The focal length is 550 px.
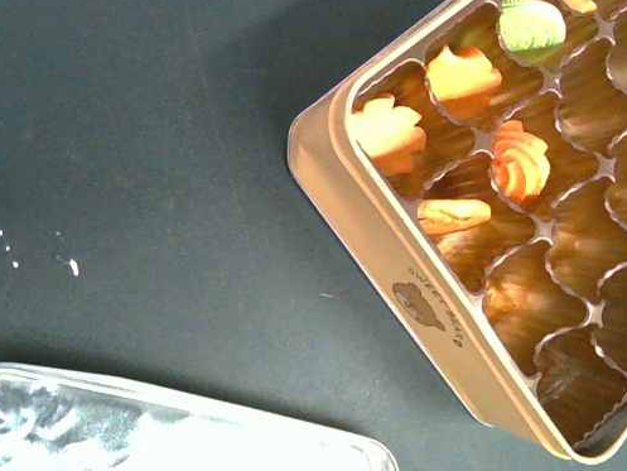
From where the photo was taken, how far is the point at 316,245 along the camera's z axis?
0.240 meters

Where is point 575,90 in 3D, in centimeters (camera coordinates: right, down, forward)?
(11.8, -6.5, 25.2)

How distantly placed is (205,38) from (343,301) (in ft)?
0.415

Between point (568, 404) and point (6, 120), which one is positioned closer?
point (6, 120)

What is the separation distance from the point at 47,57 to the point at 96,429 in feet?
0.461

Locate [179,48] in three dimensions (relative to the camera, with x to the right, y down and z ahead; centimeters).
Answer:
(-5.5, -7.6, 22.0)

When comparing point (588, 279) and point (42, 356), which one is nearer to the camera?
point (42, 356)

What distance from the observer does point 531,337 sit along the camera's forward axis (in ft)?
0.769

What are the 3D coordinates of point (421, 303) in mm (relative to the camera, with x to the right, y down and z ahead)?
(44, 28, 226)

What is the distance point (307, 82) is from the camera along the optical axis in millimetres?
242

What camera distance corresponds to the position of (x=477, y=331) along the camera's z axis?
20.4 cm

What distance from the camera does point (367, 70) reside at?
191 mm

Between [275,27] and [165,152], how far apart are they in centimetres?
7.4

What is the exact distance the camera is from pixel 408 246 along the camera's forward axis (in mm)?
201

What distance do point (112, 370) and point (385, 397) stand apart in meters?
0.119

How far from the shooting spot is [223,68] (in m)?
0.227

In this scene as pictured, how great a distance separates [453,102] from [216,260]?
0.116 metres

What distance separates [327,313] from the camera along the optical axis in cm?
24.1

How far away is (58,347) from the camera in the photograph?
0.651ft

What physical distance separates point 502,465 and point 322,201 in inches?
6.33
